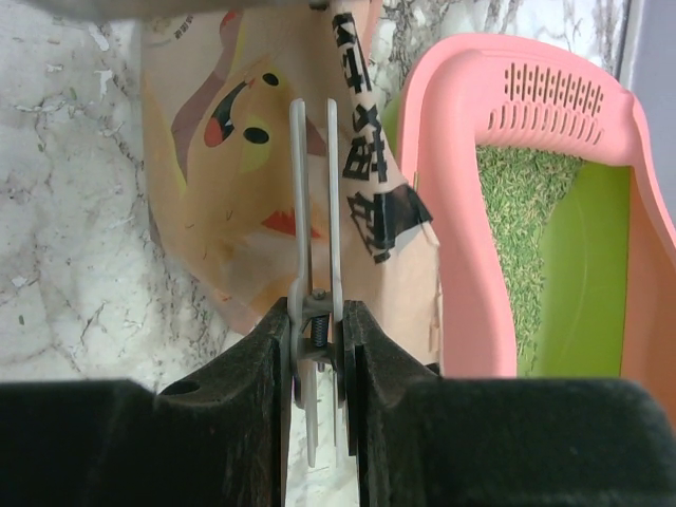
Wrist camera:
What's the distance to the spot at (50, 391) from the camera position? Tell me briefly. From the viewpoint of this photo, the spot at (50, 391) is 34 millimetres away.
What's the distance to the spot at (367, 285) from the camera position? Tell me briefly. From the viewpoint of this photo, the spot at (367, 285) is 163 millimetres away.
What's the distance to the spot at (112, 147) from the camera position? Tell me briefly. From the viewpoint of this photo, the spot at (112, 147) is 257 millimetres away.
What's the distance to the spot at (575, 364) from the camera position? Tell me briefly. From the viewpoint of this photo, the spot at (575, 364) is 438 millimetres away.
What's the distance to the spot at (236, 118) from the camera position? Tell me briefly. From the viewpoint of this photo, the spot at (236, 118) is 185 millimetres away.
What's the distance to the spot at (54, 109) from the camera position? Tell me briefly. From the viewpoint of this photo, the spot at (54, 109) is 241 millimetres away.
